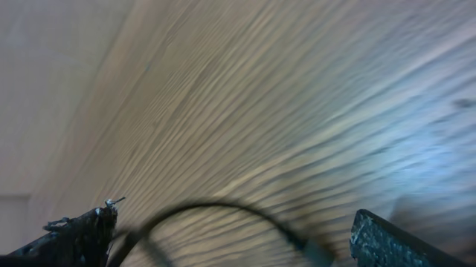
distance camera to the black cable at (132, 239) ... 12 inches
